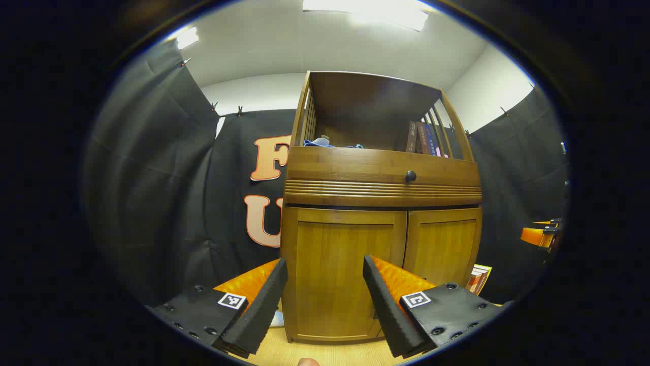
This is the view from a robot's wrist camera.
Q1. Less than 17 centimetres from the camera: is that where the point at (x=350, y=252) is? Yes or no?
A1. No.

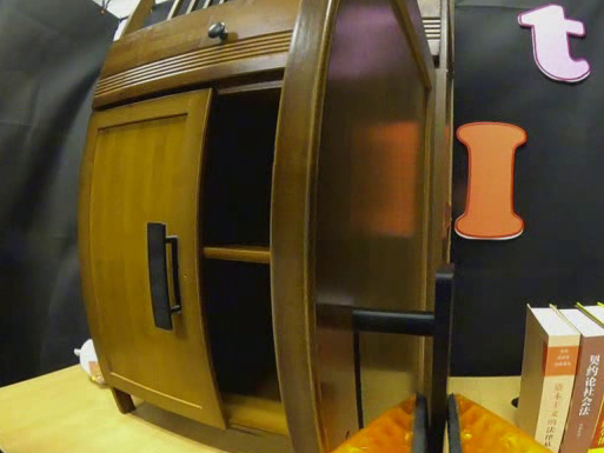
Q2. Less than 160 centimetres from the camera: is that where the point at (x=538, y=44) is? Yes or no?
A2. Yes.

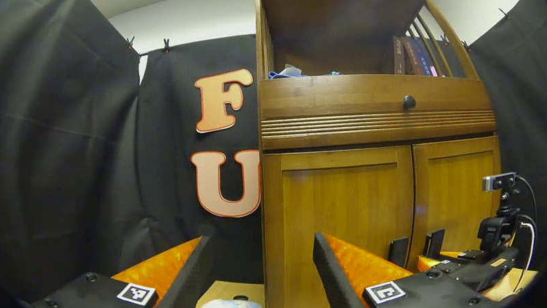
Q3. Less than 70 centimetres from the camera: is that where the point at (x=210, y=55) is? Yes or no?
A3. No.

